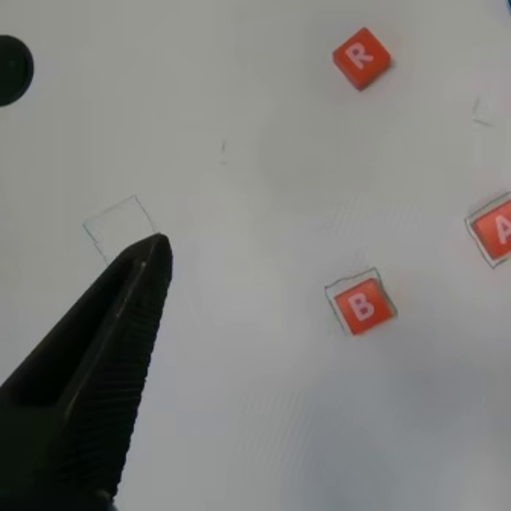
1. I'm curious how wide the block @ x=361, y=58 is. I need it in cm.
3.1 centimeters
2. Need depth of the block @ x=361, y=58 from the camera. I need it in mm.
342 millimeters
